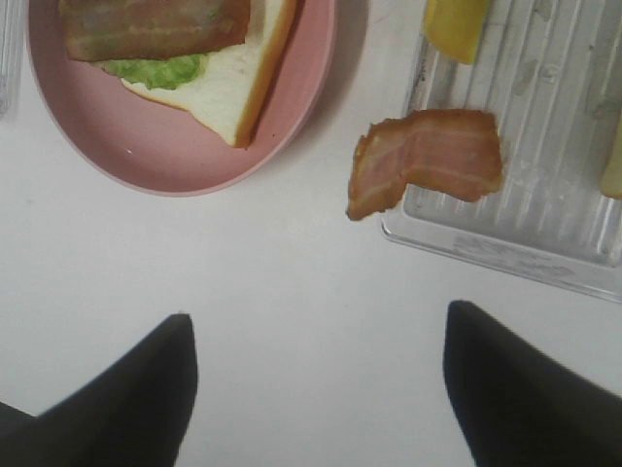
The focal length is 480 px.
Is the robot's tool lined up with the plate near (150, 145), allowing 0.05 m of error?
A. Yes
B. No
B.
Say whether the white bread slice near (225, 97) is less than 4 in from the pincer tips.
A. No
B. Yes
A.
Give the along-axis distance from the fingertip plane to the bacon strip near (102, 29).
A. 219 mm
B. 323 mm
A.
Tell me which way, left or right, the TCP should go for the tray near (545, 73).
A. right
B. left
A.
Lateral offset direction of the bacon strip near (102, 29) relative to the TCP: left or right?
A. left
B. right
A.
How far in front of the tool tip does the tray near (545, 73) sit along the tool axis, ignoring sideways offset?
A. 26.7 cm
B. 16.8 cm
B.
